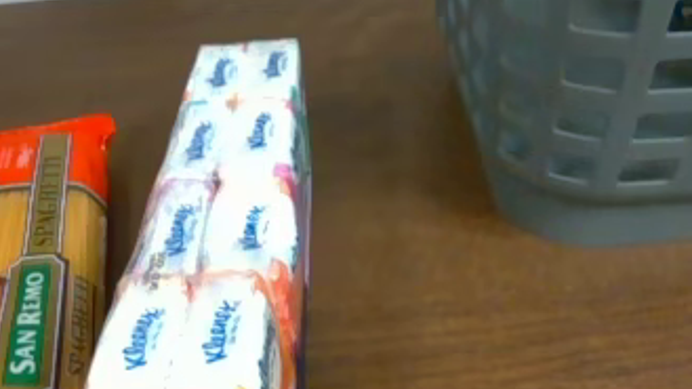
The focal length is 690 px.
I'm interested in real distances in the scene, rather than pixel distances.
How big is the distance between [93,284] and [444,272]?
158 mm

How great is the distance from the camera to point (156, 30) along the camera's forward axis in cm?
52.5

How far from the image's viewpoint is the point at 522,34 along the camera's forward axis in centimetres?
26.7

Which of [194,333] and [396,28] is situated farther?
[396,28]

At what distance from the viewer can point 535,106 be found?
291 mm

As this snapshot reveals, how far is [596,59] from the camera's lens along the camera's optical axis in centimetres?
27.0

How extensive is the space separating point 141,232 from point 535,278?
173 millimetres

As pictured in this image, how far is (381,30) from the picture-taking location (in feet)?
1.66

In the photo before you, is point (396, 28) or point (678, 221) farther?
point (396, 28)

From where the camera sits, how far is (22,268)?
0.28 meters

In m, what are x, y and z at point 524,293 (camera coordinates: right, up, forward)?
(0.077, -0.044, 0.304)

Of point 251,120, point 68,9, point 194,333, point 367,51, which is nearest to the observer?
point 194,333

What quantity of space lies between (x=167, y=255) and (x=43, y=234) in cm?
10.3

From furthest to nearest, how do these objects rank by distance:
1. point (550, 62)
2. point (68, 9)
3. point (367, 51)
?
point (68, 9) > point (367, 51) > point (550, 62)

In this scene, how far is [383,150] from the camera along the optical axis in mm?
390

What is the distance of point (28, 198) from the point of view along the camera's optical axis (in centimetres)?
31.9

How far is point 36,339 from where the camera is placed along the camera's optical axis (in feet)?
0.83

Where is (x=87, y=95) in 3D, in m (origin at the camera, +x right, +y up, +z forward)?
(-0.175, 0.066, 0.454)

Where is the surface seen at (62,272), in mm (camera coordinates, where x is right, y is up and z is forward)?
(-123, -33, 283)

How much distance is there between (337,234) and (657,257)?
0.477ft

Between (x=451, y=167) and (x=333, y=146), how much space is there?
0.222 feet

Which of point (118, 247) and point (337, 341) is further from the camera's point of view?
point (118, 247)

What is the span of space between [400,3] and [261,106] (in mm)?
273
